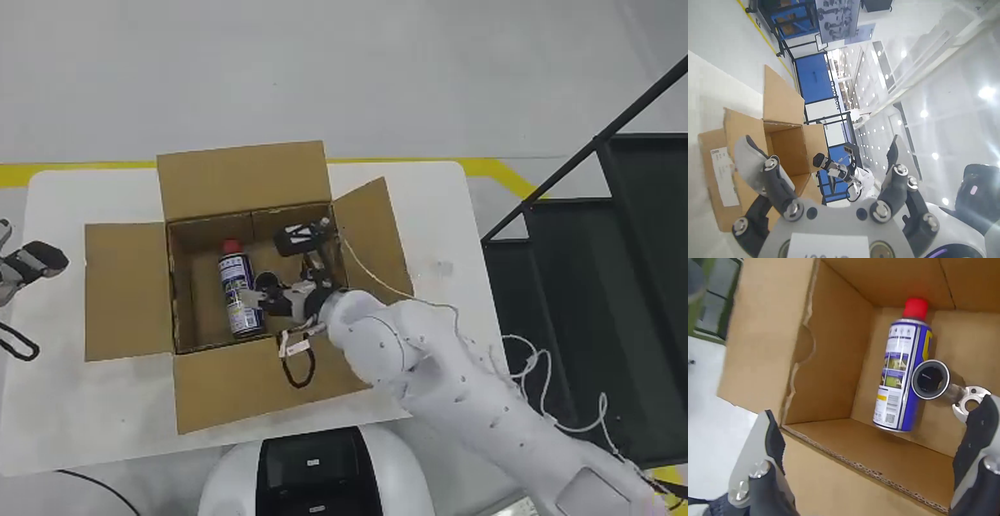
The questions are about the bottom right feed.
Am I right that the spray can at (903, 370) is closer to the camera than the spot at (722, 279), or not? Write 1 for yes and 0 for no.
1
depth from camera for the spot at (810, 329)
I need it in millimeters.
281
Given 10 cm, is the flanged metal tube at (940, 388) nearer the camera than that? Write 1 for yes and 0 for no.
0
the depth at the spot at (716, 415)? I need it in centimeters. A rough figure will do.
204
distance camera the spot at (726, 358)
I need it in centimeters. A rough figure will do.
34
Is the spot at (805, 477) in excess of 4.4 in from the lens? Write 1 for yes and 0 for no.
1
